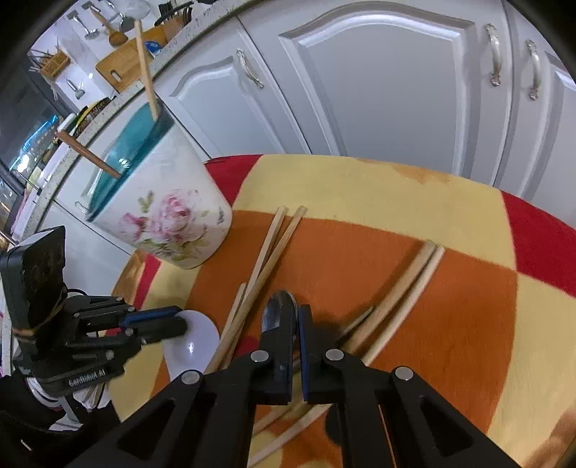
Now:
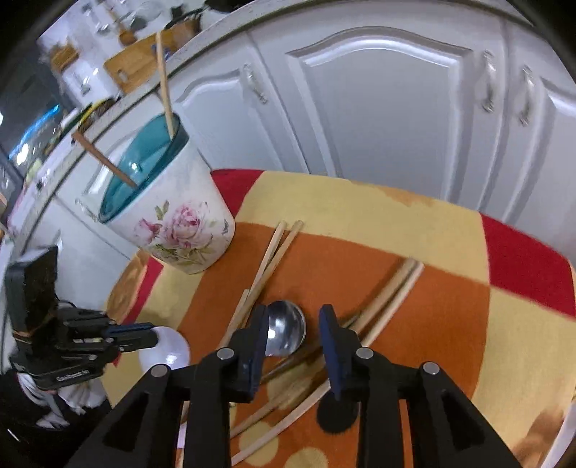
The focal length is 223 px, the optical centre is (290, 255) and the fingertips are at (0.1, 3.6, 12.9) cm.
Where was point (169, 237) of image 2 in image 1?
[158, 231]
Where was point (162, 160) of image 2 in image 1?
[144, 147]
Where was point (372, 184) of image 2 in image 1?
[380, 161]
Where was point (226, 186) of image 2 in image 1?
[222, 174]
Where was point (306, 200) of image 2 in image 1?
[308, 183]
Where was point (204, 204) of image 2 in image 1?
[194, 192]
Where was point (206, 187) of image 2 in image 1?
[195, 174]
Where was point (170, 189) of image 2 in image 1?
[153, 178]
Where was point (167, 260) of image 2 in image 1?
[159, 255]
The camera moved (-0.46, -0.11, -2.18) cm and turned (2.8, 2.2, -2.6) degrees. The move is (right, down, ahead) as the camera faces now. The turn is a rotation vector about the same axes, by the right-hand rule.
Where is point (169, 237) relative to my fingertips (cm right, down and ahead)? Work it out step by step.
Match in image 1: (158, 231)
Lens distortion: too large to triangulate
Depth ≈ 17.1 cm
Right of the camera ≈ -10.4 cm
Down from the camera ≈ -1.6 cm
Offset = (right, down, depth) - fingertips = (-10.4, -1.6, 17.1) - (0.1, 3.6, 12.9) = (-10.5, -5.2, 4.2) cm
Is that point where the fingertips would close? no
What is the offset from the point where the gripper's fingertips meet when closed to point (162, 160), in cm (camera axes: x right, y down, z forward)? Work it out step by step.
Match in image 1: (144, 147)
Lens distortion: too large to triangulate
Depth ≈ 13.4 cm
Right of the camera ≈ -9.5 cm
Down from the camera ≈ -7.1 cm
Offset = (right, down, depth) - fingertips = (-9.5, -7.1, 13.4) - (0.1, 3.6, 12.9) = (-9.6, -10.7, 0.5) cm
Is that point where the fingertips would close? no
